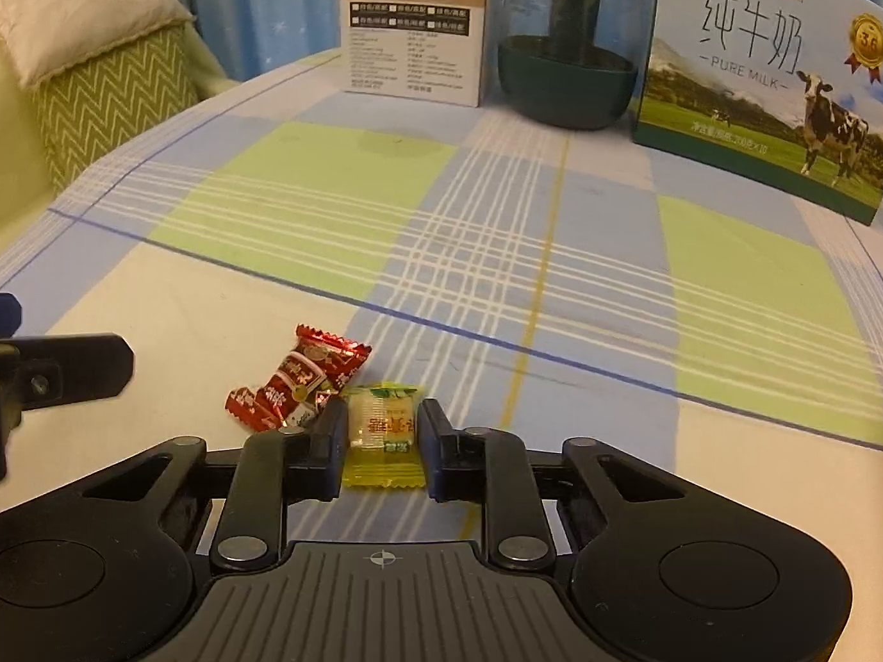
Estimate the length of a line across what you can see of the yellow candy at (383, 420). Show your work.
Real span ≈ 3.3 cm
Endpoints: (383, 382), (383, 489)
Span in the image = 489 - 382 = 107 px
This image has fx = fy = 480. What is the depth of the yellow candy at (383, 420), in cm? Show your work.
Distance = focal length · real span / span in the image = 480 · 3.3 / 107 = 14.8 cm
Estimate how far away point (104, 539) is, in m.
0.053
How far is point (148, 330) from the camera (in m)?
0.207
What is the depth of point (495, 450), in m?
0.087
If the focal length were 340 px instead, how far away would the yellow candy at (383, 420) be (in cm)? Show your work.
Distance = focal length · real span / span in the image = 340 · 3.3 / 107 = 10.5 cm
